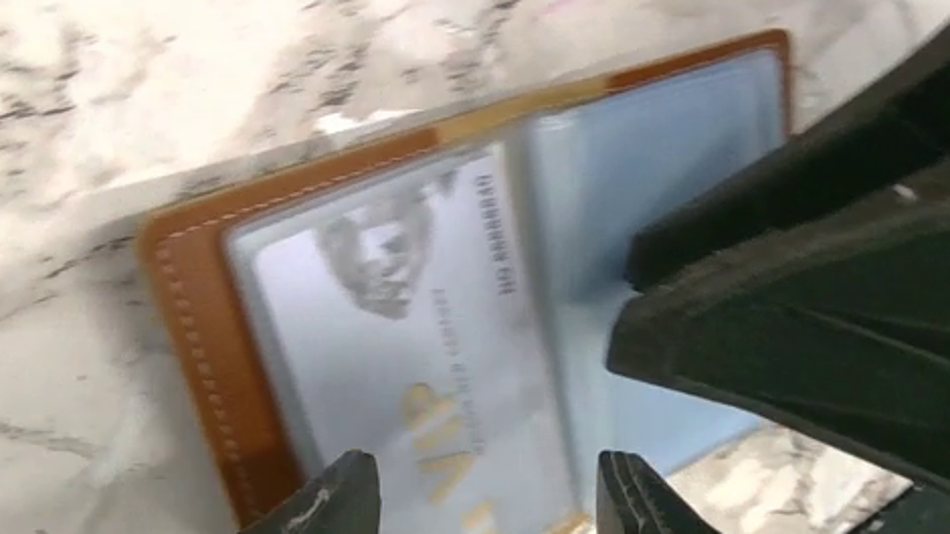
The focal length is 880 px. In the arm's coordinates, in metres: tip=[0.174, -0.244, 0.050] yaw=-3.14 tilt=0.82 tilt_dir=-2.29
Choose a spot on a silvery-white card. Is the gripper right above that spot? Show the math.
Silvery-white card: pixel (391, 288)
Going straight down, the gripper lands at: (409, 422)
Offset right in the picture ≈ -0.003 m
Offset up in the picture ≈ 0.028 m
Picture right, in the arm's axes = (cos(yaw), sin(yaw)) = (cos(-3.14), sin(-3.14)) = (-1.000, -0.002)
Picture up, in the arm's axes = (-sin(yaw), cos(yaw)) = (0.002, -1.000)
Move = offset right · picture right + offset up · picture up = -0.003 · (-1.000, -0.002) + 0.028 · (0.002, -1.000) = (0.003, -0.028) m
Goal = tip + move = (0.174, -0.244) + (0.003, -0.028) = (0.177, -0.272) m
Length of the move = √(0.003² + (-0.028)²) = 0.028 m
Lined up (within 0.02 m)? 0.028 ≥ 0.02, so no
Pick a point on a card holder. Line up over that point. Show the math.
Card holder: pixel (308, 318)
Going straight down, the gripper lands at: (409, 422)
Offset right in the picture ≈ -0.020 m
Offset up in the picture ≈ 0.024 m
Picture right, in the arm's axes = (cos(yaw), sin(yaw)) = (cos(-3.14), sin(-3.14)) = (-1.000, -0.002)
Picture up, in the arm's axes = (-sin(yaw), cos(yaw)) = (0.002, -1.000)
Move = offset right · picture right + offset up · picture up = -0.020 · (-1.000, -0.002) + 0.024 · (0.002, -1.000) = (0.020, -0.024) m
Goal = tip + move = (0.174, -0.244) + (0.020, -0.024) = (0.194, -0.268) m
Length of the move = √(0.020² + (-0.024)²) = 0.031 m
Lined up already (within 0.02 m)? 0.031 ≥ 0.02, so no
